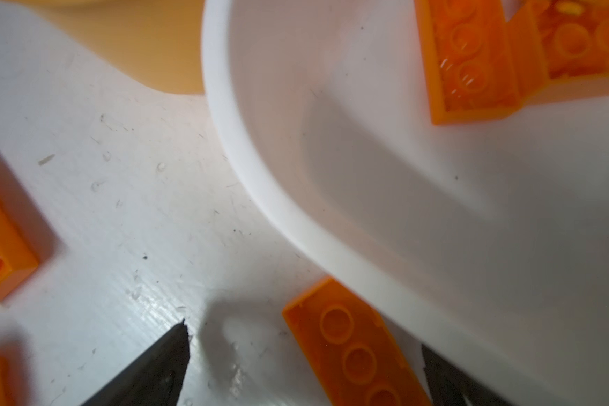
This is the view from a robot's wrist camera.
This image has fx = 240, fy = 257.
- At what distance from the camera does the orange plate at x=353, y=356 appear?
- That's 8.8cm.
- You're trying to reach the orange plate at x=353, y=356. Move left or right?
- I'd say right.
